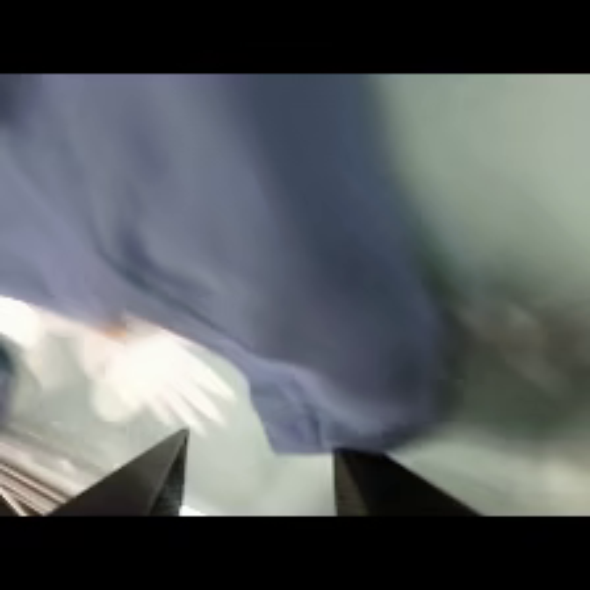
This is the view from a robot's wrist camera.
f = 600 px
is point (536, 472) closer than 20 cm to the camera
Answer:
Yep.
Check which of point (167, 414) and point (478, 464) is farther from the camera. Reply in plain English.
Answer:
The more distant is point (167, 414).
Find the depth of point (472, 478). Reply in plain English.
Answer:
Depth: 16.3 cm.
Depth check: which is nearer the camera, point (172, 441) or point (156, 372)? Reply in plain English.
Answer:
It's point (172, 441).
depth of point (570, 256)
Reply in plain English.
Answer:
The camera is 10.6 cm from point (570, 256).
